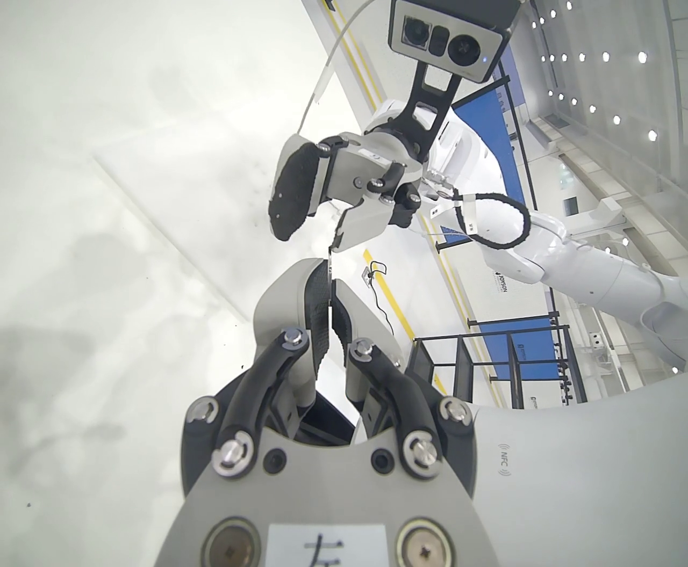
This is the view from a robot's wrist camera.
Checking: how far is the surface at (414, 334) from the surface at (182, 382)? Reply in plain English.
The 3D distance between the surface at (414, 334) and the surface at (182, 382) comes to 232.4 centimetres.
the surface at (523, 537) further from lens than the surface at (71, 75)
yes
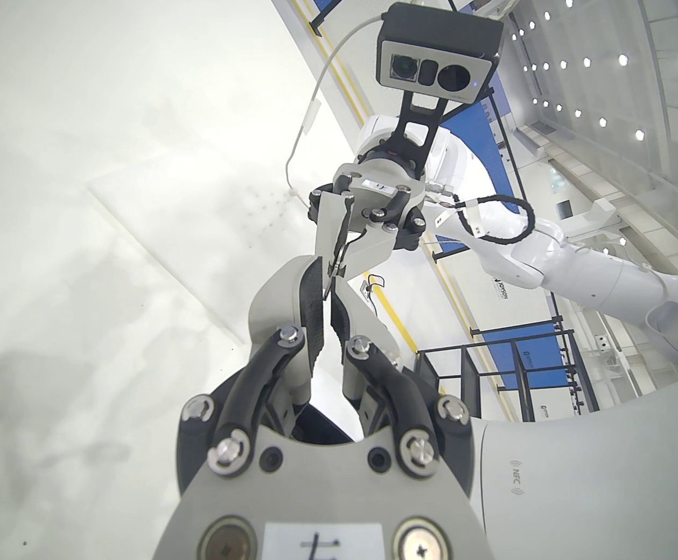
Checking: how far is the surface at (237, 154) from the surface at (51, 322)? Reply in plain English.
The 3D distance between the surface at (237, 154) and the surface at (51, 322) comes to 26.8 centimetres.
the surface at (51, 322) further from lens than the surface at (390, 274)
no
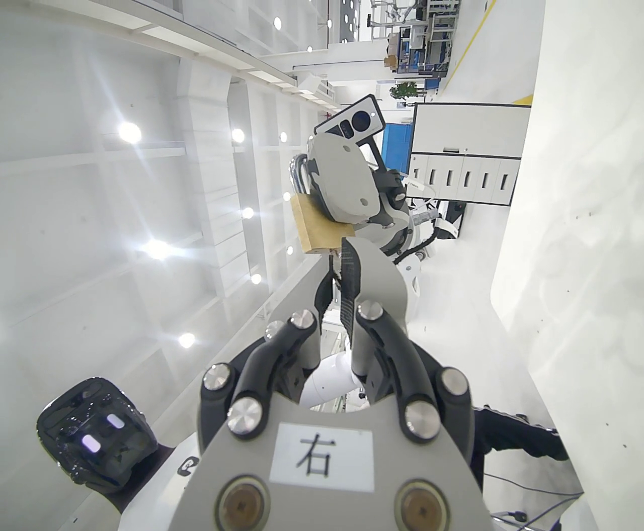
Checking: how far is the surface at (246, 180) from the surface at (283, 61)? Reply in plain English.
The 3D distance between the surface at (246, 180) and the surface at (283, 61) comes to 259.1 centimetres.
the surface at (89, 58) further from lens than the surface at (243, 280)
no
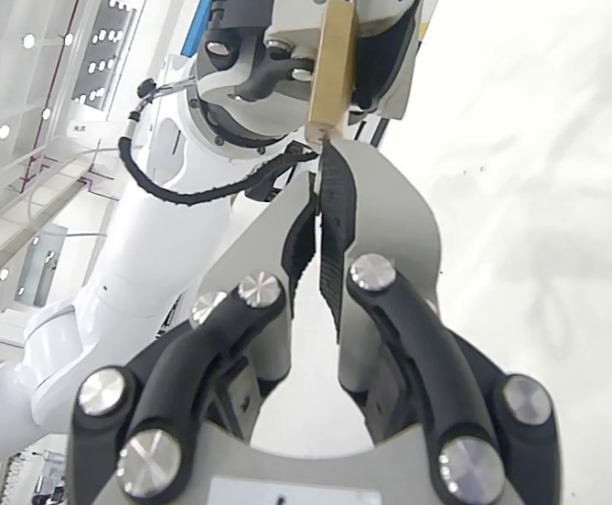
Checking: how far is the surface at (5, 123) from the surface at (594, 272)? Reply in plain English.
The 3D distance between the surface at (5, 123) and the surface at (594, 272) comes to 639.4 centimetres.
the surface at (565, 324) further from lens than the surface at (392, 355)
yes
